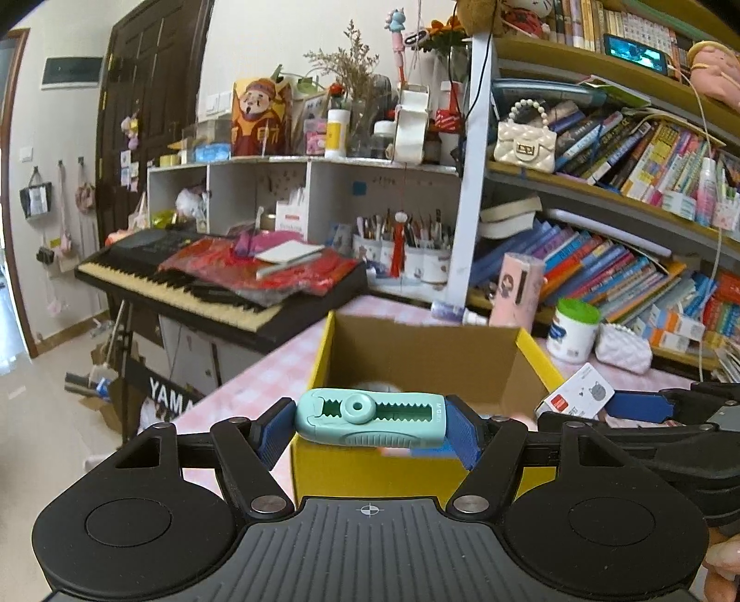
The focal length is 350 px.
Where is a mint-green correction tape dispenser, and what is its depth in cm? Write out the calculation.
Location: (371, 419)
Edges: (296, 414), (445, 422)
Size in the image = sqrt((445 - 296)**2 + (422 - 414)**2) = 149 px
True size ~ 6.3 cm
Depth = focal length * true size / size in the image = 350 * 6.3 / 149 = 14.8 cm
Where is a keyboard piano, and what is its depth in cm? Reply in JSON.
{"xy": [171, 289], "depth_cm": 69.8}
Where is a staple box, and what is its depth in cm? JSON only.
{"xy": [577, 398], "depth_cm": 18.4}
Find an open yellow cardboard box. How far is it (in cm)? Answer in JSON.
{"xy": [378, 472], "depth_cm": 21.1}
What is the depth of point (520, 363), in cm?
39.6
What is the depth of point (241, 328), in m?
0.58
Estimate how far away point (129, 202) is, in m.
1.57
